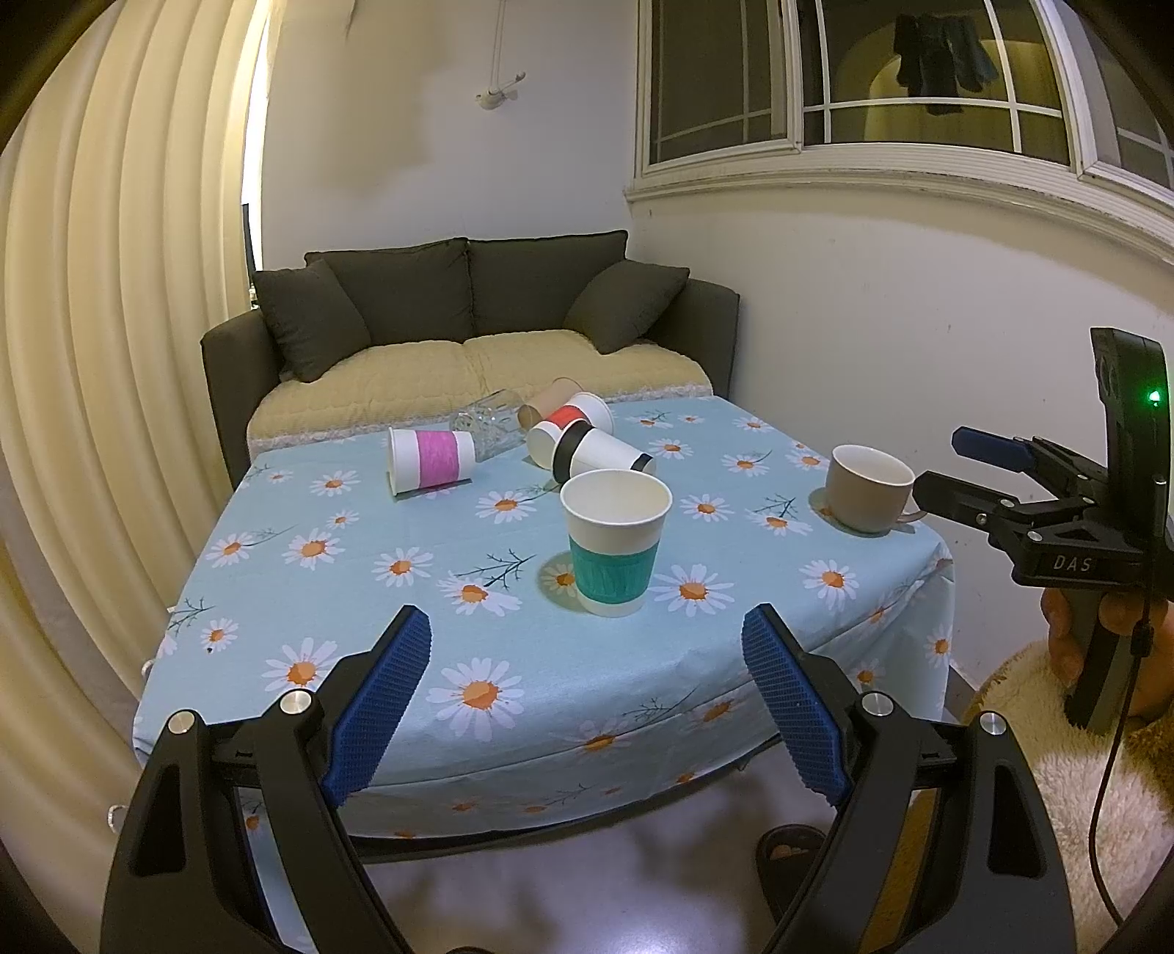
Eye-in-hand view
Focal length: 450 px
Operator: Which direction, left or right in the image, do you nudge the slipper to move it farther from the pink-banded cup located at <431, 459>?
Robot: right
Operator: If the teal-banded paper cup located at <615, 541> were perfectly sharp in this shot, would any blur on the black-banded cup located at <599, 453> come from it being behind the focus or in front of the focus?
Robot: behind the focus
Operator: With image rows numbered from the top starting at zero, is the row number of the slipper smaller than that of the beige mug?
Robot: no
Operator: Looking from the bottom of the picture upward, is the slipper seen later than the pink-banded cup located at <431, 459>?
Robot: no
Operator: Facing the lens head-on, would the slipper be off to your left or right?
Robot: left
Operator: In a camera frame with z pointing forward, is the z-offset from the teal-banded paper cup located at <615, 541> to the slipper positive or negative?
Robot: positive
